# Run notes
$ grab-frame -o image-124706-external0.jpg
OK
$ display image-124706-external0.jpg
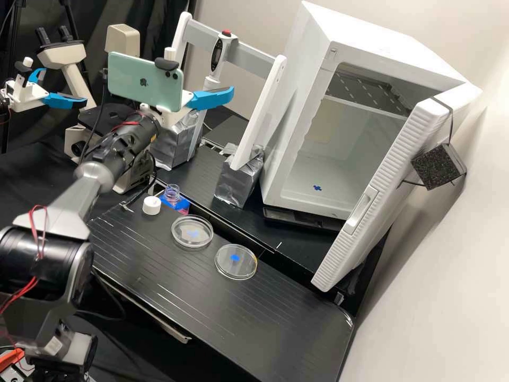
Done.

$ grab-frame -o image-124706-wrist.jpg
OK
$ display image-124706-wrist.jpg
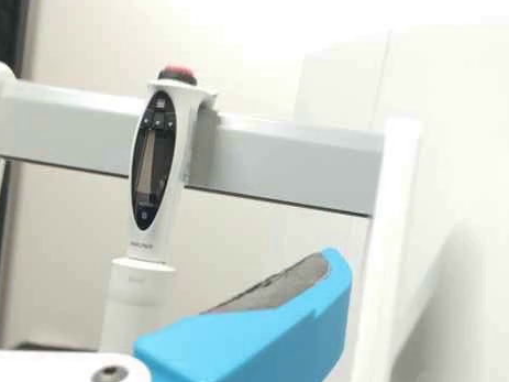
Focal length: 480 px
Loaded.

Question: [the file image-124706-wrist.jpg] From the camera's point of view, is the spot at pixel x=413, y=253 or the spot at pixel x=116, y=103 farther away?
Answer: the spot at pixel x=413, y=253

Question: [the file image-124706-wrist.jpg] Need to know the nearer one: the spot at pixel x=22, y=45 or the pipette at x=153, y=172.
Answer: the pipette at x=153, y=172

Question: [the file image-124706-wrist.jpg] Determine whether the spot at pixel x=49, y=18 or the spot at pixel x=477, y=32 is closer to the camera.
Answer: the spot at pixel x=477, y=32

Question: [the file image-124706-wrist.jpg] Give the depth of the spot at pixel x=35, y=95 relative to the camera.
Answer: about 318 mm

